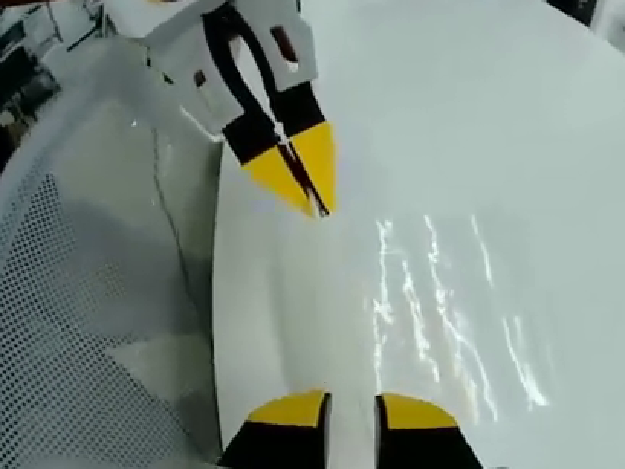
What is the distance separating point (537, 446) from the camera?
0.142 metres

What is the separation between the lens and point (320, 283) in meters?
0.233

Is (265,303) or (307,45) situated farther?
(265,303)

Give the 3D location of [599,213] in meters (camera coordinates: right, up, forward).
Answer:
(0.301, 0.024, 0.239)

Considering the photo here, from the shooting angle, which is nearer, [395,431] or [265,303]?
[395,431]

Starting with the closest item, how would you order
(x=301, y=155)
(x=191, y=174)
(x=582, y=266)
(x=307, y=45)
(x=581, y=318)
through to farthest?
(x=307, y=45), (x=301, y=155), (x=581, y=318), (x=582, y=266), (x=191, y=174)

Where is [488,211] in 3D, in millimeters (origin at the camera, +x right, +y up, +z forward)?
(155, 21, 254)

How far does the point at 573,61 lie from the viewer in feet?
1.500

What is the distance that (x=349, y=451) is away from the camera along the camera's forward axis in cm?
16.5

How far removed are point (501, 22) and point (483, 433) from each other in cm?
86.0

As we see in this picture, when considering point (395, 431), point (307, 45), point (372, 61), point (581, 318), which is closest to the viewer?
point (395, 431)

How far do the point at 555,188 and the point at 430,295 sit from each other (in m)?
0.195

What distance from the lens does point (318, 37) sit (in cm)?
49.5

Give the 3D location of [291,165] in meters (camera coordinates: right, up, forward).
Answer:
(-0.011, 0.036, 0.164)

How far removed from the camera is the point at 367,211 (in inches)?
10.46

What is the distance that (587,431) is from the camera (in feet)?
0.444

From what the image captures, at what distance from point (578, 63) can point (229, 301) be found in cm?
81.0

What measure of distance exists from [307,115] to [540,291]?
217 millimetres

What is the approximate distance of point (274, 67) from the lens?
14.0cm

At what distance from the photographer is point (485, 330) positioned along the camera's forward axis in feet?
0.647

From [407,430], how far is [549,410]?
171 millimetres

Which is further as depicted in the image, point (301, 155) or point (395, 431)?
point (301, 155)

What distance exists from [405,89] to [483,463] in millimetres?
407
